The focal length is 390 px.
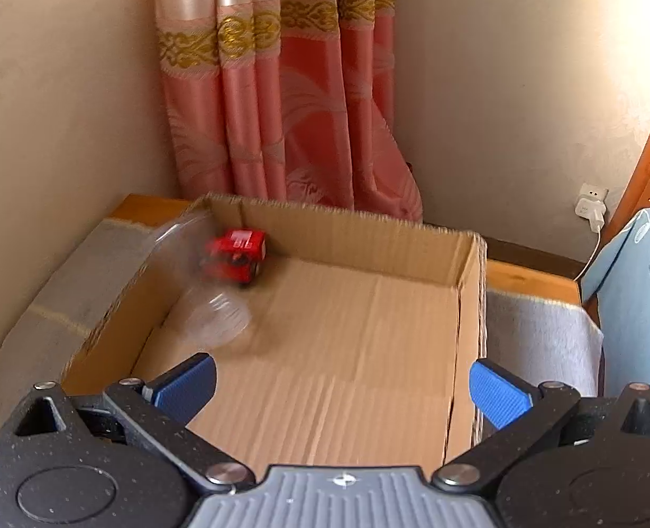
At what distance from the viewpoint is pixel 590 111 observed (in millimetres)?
769

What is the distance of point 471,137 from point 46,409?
3.413 feet

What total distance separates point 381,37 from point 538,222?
693 mm

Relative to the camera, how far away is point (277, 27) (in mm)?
435

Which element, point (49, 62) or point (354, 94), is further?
point (354, 94)

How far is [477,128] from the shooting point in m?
0.92

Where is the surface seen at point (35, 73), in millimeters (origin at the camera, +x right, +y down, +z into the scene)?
(-301, -195, 287)

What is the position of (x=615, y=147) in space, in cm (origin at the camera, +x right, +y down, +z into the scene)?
(76.6, -31.2, 79.8)

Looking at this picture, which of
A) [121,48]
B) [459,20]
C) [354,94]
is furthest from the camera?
[459,20]

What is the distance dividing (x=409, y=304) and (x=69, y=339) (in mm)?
318

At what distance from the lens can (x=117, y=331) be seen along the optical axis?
25.7 centimetres

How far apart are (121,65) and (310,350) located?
0.41 meters

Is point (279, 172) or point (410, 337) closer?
point (410, 337)

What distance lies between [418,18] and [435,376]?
835 millimetres

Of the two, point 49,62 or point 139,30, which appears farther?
point 139,30

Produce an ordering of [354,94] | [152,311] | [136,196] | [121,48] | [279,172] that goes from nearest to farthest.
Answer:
1. [152,311]
2. [121,48]
3. [136,196]
4. [279,172]
5. [354,94]

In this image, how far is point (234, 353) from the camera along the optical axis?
0.30 meters

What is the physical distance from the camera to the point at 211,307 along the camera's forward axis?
1.077 feet

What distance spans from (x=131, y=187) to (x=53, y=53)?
0.23m

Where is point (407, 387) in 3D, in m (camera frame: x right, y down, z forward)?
(0.060, 0.091, 0.274)

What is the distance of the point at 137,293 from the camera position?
0.910ft

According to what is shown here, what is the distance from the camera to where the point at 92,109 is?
384mm

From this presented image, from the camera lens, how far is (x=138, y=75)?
0.44m
